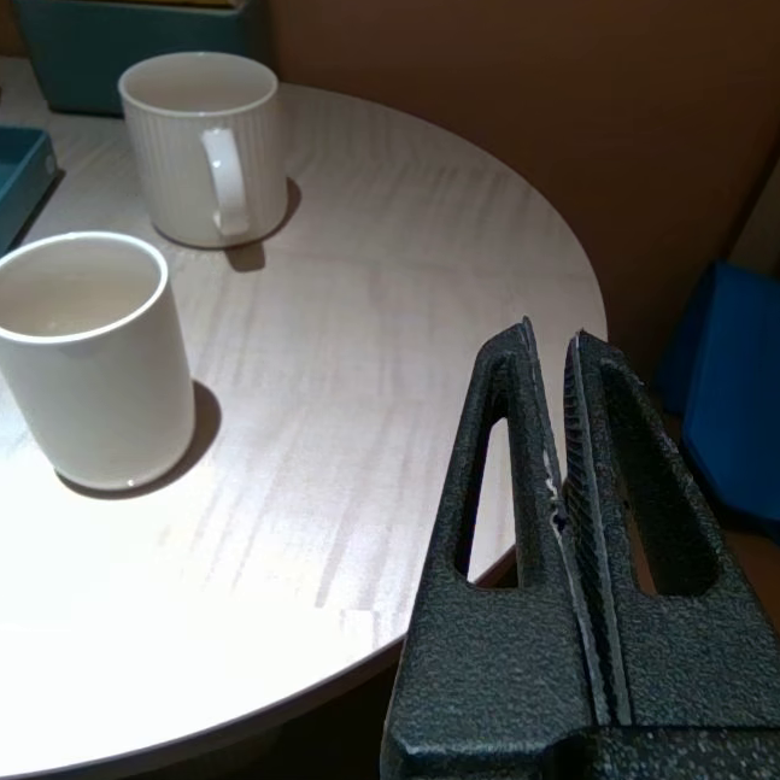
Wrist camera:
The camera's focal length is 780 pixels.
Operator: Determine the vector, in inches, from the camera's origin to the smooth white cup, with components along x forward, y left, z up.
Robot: (13.7, 7.5, 1.5)
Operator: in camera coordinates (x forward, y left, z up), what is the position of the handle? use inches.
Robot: (18.7, 6.4, 4.0)
